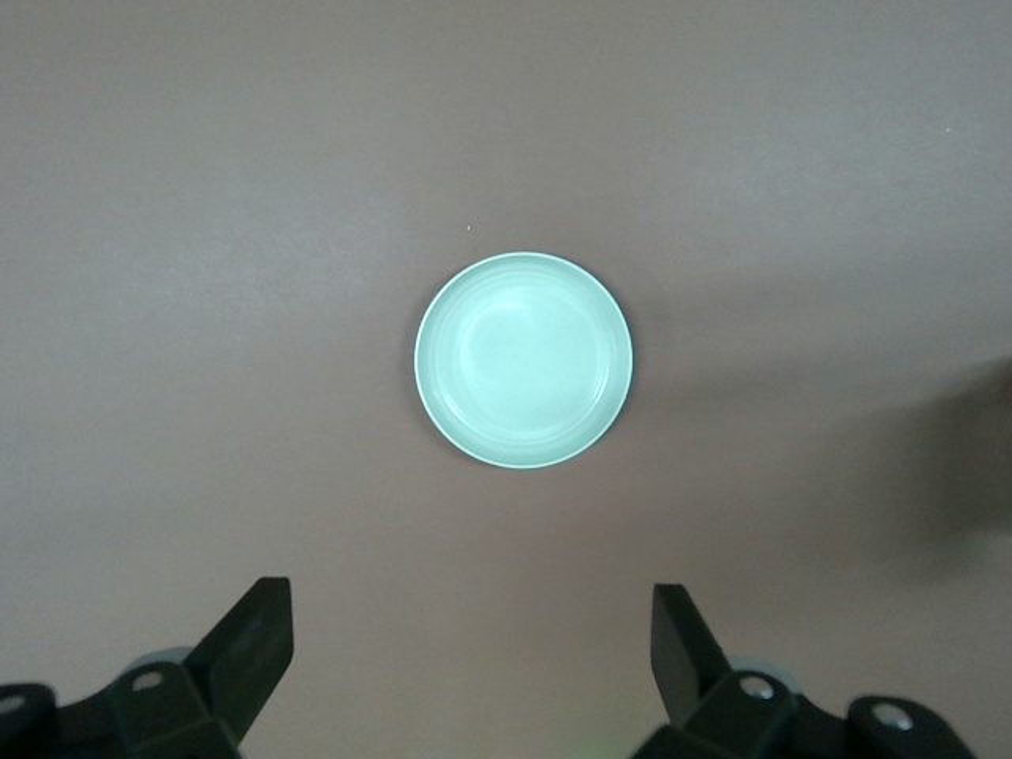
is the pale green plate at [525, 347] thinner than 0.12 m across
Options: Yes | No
No
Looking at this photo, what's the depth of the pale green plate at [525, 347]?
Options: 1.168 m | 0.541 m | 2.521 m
0.541 m
